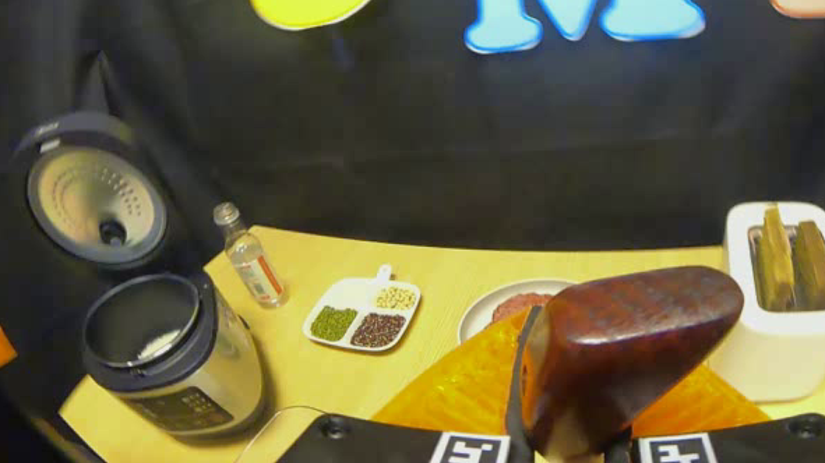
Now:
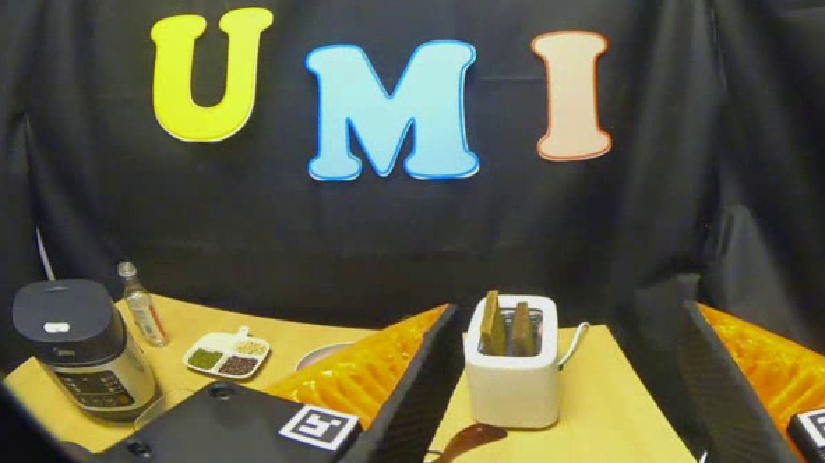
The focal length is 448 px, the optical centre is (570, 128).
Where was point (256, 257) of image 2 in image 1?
[397, 164]
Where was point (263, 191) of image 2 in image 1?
[404, 80]
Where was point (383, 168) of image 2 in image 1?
[572, 29]
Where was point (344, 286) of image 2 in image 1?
[518, 193]
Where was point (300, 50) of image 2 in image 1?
out of view
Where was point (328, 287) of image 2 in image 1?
[497, 196]
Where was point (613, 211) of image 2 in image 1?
out of view
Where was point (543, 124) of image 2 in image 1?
out of view
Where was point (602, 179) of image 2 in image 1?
out of view
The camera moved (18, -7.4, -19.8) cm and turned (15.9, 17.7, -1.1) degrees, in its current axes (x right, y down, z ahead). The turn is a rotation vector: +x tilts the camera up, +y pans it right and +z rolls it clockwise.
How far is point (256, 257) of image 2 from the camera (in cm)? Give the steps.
In image 1: (397, 164)
Lens distortion: too large to triangulate
Depth by eye ≈ 76.2 cm
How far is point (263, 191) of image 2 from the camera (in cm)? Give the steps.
In image 1: (404, 80)
Lens distortion: too large to triangulate
Depth by eye ≈ 77.2 cm
